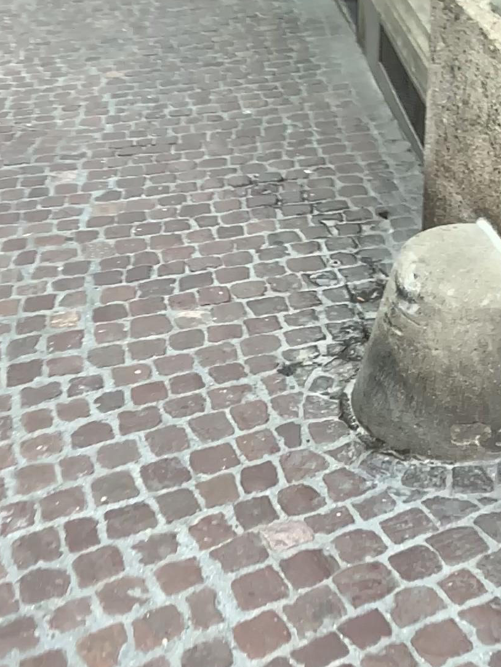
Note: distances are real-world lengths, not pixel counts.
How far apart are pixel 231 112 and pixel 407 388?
235 centimetres

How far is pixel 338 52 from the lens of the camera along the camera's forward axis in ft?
15.4

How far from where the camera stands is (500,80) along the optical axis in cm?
199

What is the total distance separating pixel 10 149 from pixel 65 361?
1.70 m

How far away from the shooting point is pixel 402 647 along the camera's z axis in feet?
5.46

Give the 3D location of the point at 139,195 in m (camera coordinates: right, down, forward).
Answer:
(-0.39, -0.49, 3.47)

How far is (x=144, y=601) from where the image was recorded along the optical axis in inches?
72.2

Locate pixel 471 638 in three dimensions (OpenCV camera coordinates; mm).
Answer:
(379, 522, 1663)

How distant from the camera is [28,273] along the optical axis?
9.96ft

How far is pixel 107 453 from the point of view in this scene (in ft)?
7.32

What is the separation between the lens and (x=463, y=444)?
206 cm

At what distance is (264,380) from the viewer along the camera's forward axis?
7.90ft

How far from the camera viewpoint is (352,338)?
2546 mm

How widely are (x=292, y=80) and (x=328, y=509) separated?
113 inches

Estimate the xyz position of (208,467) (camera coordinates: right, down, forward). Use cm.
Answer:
(-9, 29, 214)

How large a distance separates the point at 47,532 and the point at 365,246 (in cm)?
139
